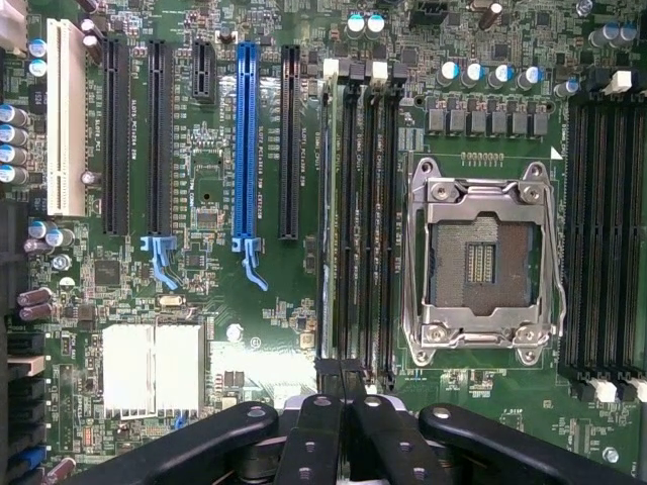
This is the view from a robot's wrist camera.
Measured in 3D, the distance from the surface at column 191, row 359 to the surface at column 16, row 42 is 6.5 inches.
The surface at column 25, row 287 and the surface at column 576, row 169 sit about 10.8 inches from each other.
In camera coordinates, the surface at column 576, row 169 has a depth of 7.7 inches.
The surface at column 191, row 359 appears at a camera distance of 7.3 inches.
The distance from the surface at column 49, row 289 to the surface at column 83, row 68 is 4.2 inches.
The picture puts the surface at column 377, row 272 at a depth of 7.7 inches.
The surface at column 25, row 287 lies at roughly 7.3 inches from the camera.
